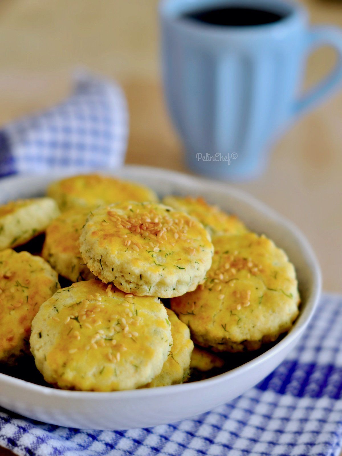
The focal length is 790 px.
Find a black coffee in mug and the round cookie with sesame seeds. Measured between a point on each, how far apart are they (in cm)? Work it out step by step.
Black coffee in mug: at (233, 16), depth ≈ 52.0 cm
Round cookie with sesame seeds: at (99, 338), depth ≈ 33.7 cm
Gap in the image plane ≈ 20.0 cm
Depth gap = 52.0 − 33.7 = 18.3 cm
Distance = √(gap in the image plane² + depth gap²) = √(20.0² + 18.3²) = 27.1 cm
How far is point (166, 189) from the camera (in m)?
0.437
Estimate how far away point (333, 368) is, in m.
0.391
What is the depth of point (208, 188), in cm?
43.4
